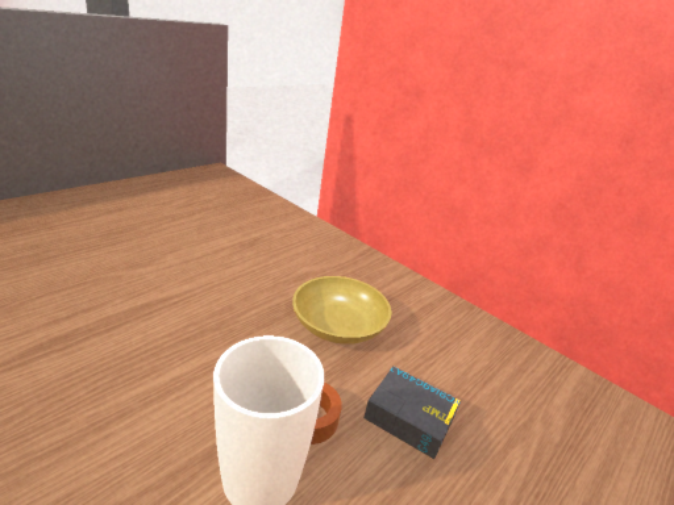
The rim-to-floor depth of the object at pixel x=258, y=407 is 9.9 centimetres.
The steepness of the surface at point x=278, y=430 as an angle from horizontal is 89 deg.
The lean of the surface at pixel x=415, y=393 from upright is 90 deg.
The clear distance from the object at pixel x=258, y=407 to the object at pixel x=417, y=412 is 6.8 centimetres.
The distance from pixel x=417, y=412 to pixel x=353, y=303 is 16.7 centimetres.
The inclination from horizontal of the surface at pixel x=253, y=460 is 88 deg.
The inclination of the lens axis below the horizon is 30 deg.
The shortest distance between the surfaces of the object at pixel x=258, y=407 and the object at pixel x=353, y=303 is 10.7 centimetres.
